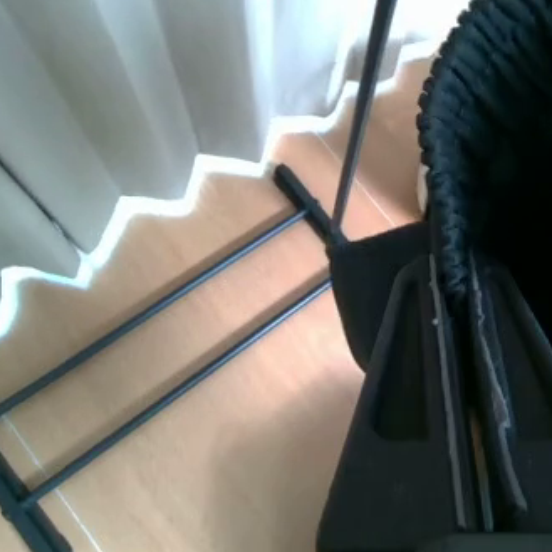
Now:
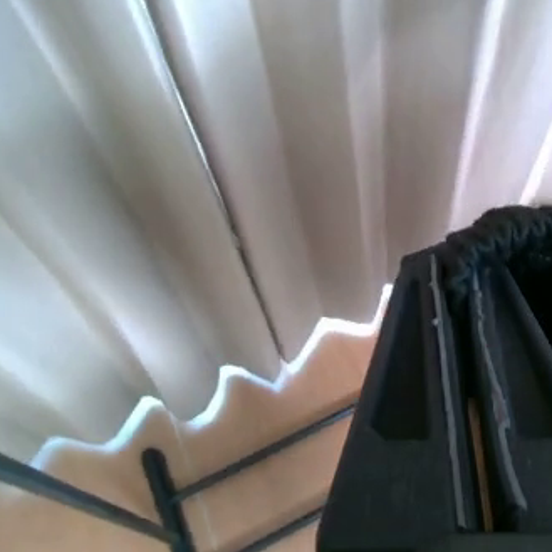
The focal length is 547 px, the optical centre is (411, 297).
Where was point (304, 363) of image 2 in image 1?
[112, 252]
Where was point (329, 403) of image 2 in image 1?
[148, 294]
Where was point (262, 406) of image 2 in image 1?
[67, 308]
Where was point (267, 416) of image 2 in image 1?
[75, 318]
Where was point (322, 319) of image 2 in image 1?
[122, 199]
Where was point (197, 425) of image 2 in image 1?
out of view
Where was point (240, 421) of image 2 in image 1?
[42, 328]
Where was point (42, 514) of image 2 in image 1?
out of view
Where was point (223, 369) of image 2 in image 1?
[6, 273]
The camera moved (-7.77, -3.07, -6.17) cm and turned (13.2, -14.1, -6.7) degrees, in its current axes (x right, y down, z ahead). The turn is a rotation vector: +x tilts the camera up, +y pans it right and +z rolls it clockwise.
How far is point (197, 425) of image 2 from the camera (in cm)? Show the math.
Same point in image 1: out of view, so can't triangulate
Depth by eye ≈ 120.3 cm
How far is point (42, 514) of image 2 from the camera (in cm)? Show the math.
Same point in image 1: out of view, so can't triangulate
Depth by eye ≈ 112.8 cm
